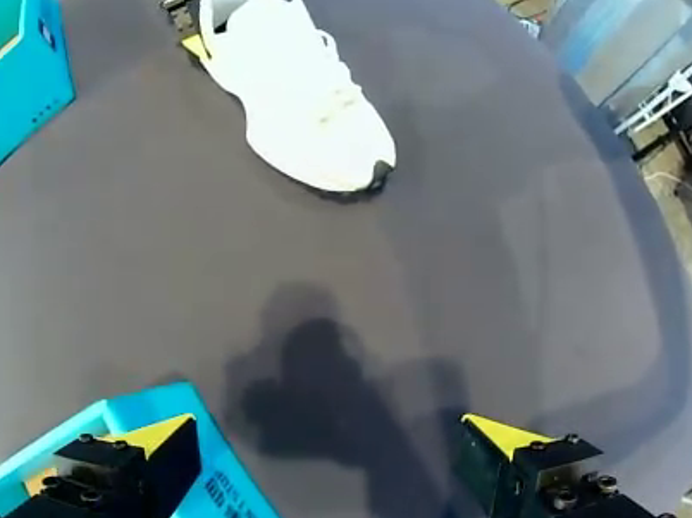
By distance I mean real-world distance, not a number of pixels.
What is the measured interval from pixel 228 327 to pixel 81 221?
0.704 ft

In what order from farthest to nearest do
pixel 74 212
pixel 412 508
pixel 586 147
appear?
pixel 586 147
pixel 74 212
pixel 412 508

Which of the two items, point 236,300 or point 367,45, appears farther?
point 367,45

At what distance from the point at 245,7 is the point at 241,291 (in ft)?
0.880

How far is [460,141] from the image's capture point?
0.379 metres

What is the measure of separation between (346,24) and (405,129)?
0.603 feet

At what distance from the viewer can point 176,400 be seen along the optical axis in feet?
0.827

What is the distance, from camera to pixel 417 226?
351mm

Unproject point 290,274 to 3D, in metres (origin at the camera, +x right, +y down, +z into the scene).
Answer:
(-0.051, 0.014, 0.331)

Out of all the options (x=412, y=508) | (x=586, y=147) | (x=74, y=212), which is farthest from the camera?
(x=586, y=147)

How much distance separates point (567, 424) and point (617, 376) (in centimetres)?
9.6

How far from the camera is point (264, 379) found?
12.09 inches

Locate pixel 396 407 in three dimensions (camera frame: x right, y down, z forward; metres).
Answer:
(0.047, 0.134, 0.311)

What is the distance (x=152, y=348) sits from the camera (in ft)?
0.996

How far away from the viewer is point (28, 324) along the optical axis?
0.960 feet

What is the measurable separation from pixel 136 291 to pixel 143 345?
0.174 feet

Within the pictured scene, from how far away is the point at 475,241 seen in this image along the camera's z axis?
0.353 m

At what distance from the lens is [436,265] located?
1.128ft

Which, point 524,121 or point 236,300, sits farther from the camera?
point 524,121

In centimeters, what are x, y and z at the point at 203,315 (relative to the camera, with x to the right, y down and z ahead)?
(-13.1, 5.1, 31.5)

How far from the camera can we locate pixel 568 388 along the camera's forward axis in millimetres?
326

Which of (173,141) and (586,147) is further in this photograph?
(586,147)

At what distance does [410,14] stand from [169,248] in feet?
1.442
